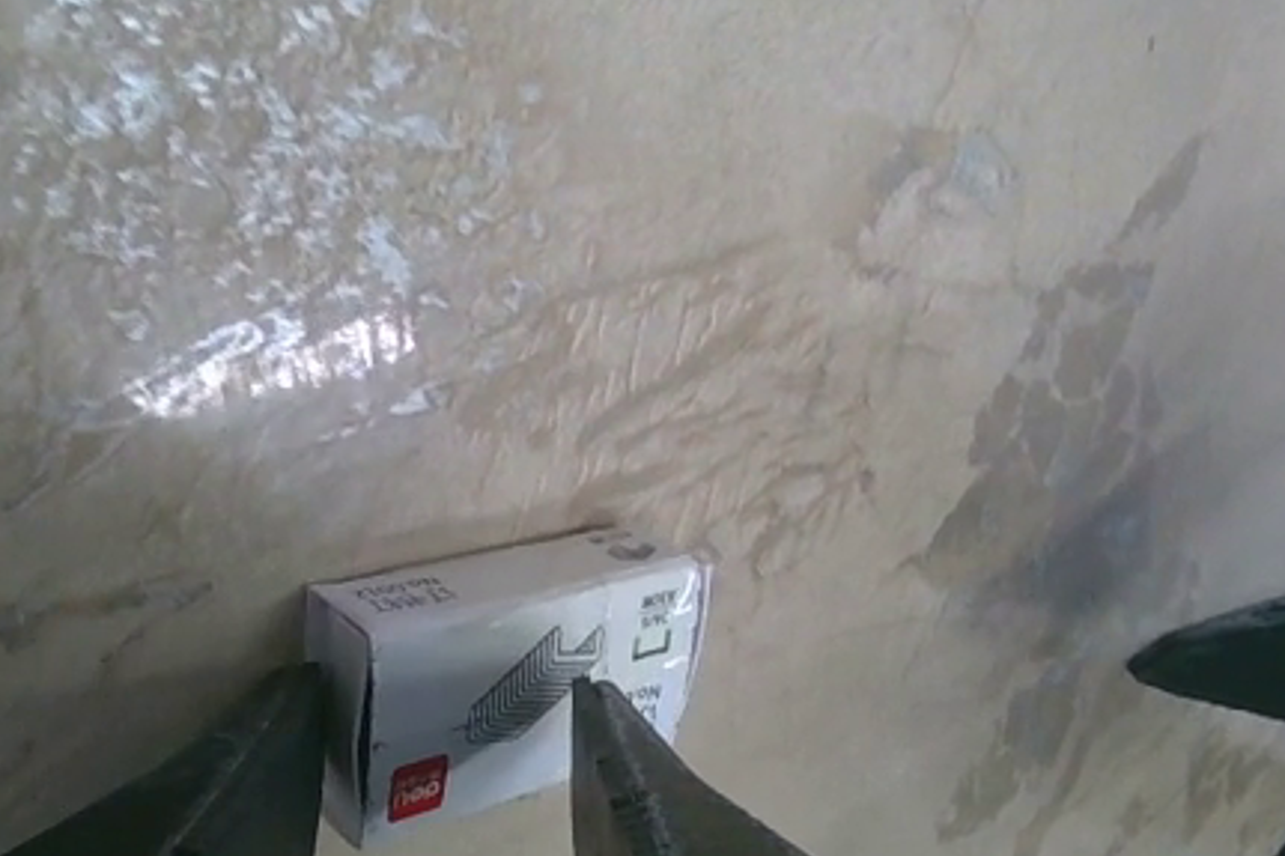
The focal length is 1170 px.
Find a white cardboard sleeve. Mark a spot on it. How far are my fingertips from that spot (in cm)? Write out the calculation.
Where the fingertips would meet: pixel (443, 697), depth: about 14.8 cm
White cardboard sleeve: pixel (451, 660), depth: about 14.1 cm
Ahead = object depth - fingertip depth = 14.1 - 14.8 = -0.7 cm
Right of the fingertips: about 0.1 cm
Down from the fingertips: about -0.6 cm
Total distance = sqrt(ahead^2 + right^2 + down^2) = sqrt((-0.7)^2 + 0.1^2 + (-0.6)^2) = 0.9 cm
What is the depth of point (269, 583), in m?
0.14
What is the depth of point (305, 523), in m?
0.14
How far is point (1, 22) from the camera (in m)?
0.11
